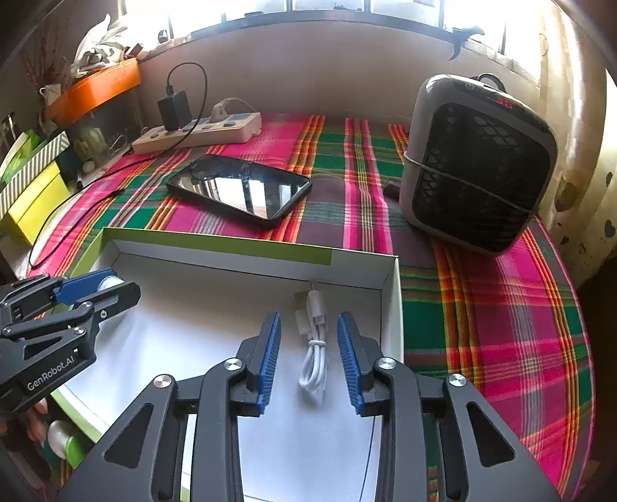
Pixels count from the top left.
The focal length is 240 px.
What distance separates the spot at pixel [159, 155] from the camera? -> Around 32.3 cm.
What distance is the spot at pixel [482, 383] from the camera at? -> Around 10.8 cm.
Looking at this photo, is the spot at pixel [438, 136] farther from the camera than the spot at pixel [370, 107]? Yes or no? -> No.
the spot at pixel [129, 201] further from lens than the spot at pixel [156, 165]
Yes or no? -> No.
